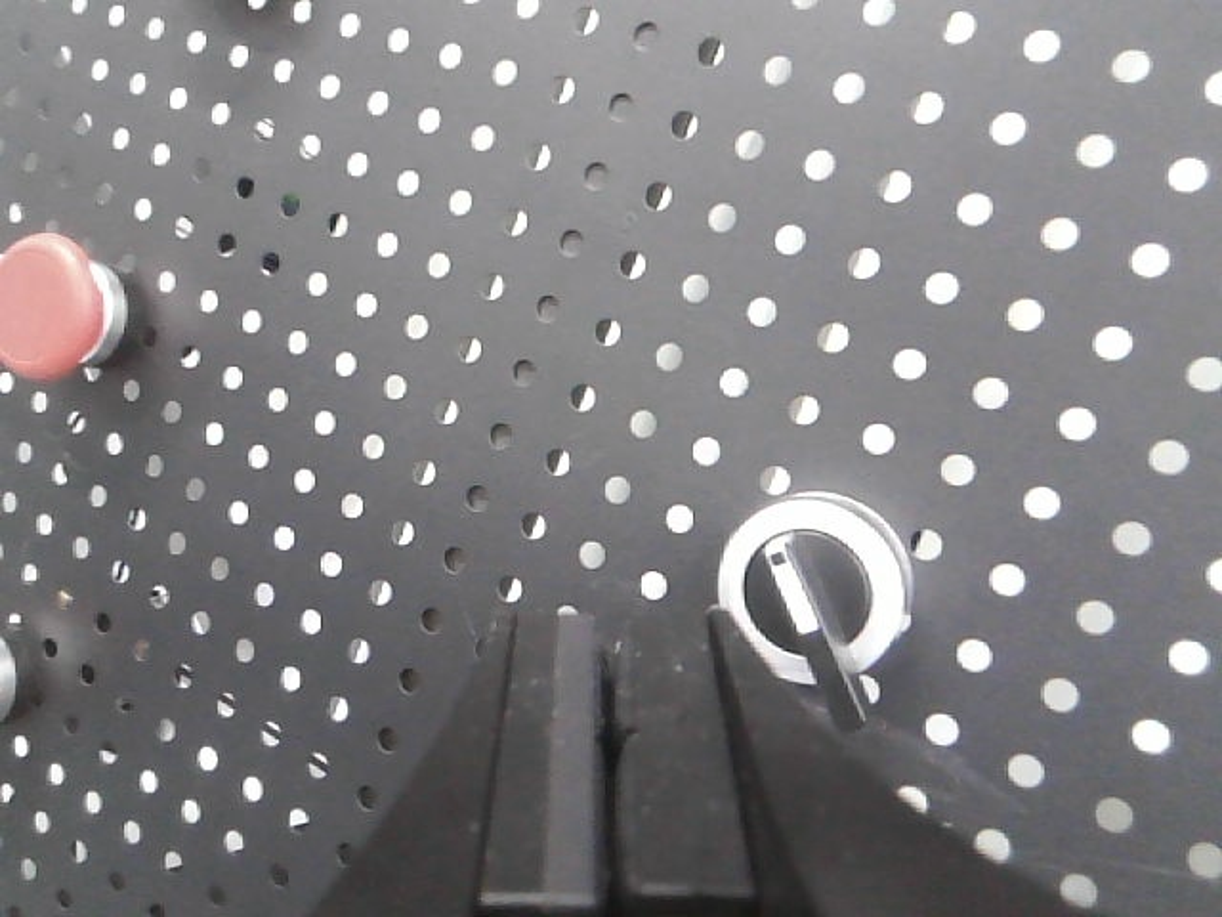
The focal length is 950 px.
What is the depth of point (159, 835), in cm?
27.1
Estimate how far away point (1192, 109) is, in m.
0.183
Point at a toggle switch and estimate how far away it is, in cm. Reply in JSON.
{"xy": [816, 591], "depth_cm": 19.5}
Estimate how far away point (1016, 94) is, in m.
0.194
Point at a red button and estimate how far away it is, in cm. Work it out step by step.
Pixel: (52, 306)
Opposite edges: (64, 237), (64, 375)
Span in pixels = 375 - 237 = 138 px
Actual span ≈ 3.9 cm
Depth = focal length · actual span / span in pixels = 950 · 3.9 / 138 = 26.8 cm
